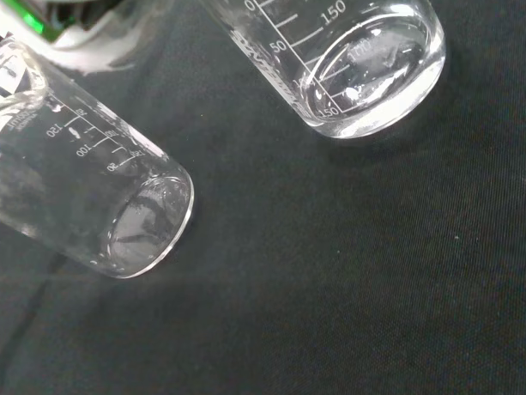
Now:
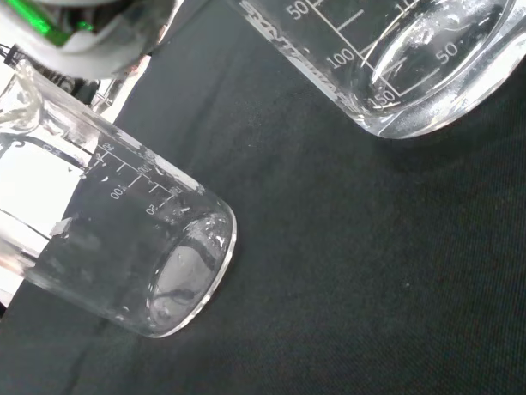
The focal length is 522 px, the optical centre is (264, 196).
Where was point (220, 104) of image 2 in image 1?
[166, 66]
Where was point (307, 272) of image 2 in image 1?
[260, 235]
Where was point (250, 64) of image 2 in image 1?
[196, 32]
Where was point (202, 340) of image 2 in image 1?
[167, 282]
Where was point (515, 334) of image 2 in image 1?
[407, 289]
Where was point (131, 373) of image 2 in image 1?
[98, 307]
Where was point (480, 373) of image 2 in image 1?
[384, 313]
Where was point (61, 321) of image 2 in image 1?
[7, 258]
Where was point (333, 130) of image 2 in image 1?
[280, 117]
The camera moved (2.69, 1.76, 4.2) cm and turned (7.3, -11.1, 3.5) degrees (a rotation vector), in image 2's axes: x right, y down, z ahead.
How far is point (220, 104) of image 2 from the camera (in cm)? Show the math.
Match in image 1: (166, 66)
Lens distortion: small
Without the rotation = (166, 66) rotated by (-7.3, 11.1, -3.5) degrees = (264, 140)
Parallax in x = 264 − 220 = 44 px
Pixels from centre = 264 − 264 = 0 px
Depth = (focal length × move right − pixels from centre × move ahead) / parallax = (522 × 2.69 − 0 × 4.2) / 44 = (1404.18 − 0) / 44 = 1404.18 / 44 = 31.9 cm
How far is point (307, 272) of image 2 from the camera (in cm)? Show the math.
Match in image 1: (260, 235)
Lens distortion: small
Without the rotation = (260, 235) rotated by (-7.3, 11.1, -3.5) degrees = (368, 301)
Parallax in x = 368 − 307 = 61 px
Pixels from centre = 368 − 264 = 104 px
Depth = (focal length × move right − pixels from centre × move ahead) / parallax = (522 × 2.69 − 104 × 4.2) / 61 = (1404.18 − 436.8) / 61 = 967.38 / 61 = 15.9 cm
